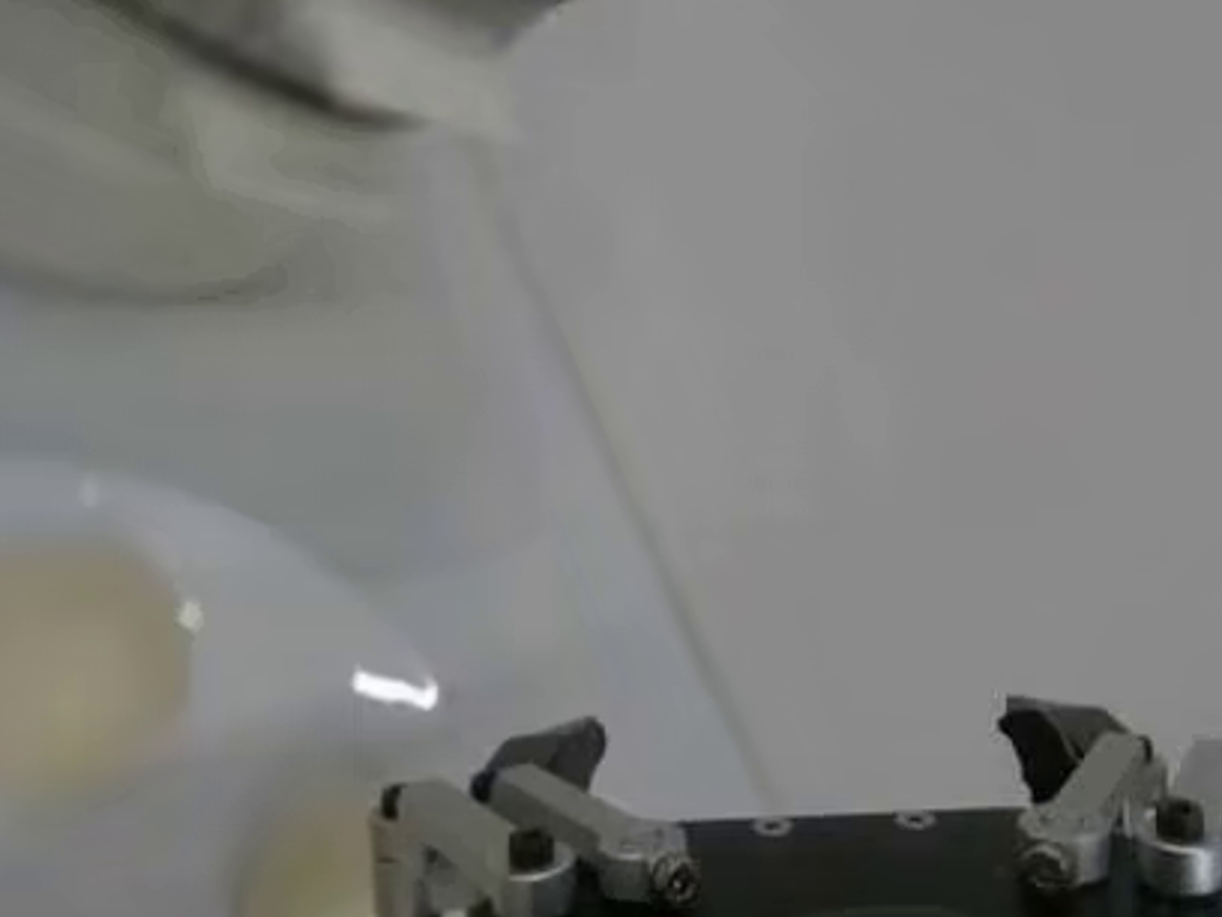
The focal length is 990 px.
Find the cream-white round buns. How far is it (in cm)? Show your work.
Position in the image: (37, 666)
Edge pixels: (40, 531), (40, 801)
Apparent span = 801 - 531 = 270 px
Real span ≈ 9.2 cm
Distance = focal length × real span / apparent span = 990 × 9.2 / 270 = 33.7 cm
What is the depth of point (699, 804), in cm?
59.6
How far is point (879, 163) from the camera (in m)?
0.546
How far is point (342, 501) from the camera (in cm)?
48.1
